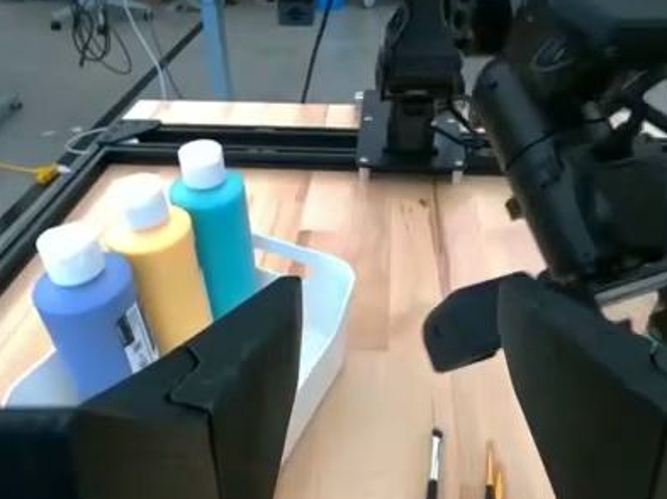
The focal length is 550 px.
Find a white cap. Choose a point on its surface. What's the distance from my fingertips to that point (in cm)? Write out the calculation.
Where the fingertips would meet: pixel (405, 306), depth ~ 11.0 cm
White cap: pixel (68, 246), depth ~ 26.9 cm
Ahead = object depth - fingertip depth = 26.9 - 11.0 = 15.9 cm
Right of the fingertips ~ -15.1 cm
Down from the fingertips ~ -0.1 cm
Distance = sqrt(ahead**2 + right**2 + down**2) = sqrt(15.9**2 + (-15.1)**2 + (-0.1)**2) = 21.9 cm
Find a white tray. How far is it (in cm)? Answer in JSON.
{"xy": [41, 389], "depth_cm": 31.2}
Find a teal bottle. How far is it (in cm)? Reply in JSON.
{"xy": [207, 194], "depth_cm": 34.7}
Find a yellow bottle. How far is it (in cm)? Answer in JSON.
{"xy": [151, 236], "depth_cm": 30.4}
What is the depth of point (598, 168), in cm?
22.6
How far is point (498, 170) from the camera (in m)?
0.637
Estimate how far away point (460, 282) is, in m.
0.495
